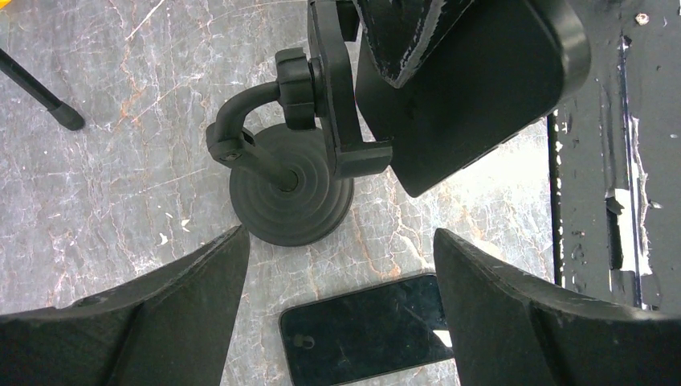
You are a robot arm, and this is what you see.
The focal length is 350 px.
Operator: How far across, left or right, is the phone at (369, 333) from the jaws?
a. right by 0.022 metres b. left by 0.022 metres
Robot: a
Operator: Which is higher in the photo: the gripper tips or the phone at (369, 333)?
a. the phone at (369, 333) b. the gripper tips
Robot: b
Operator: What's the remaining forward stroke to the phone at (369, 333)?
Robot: 0.015 metres.
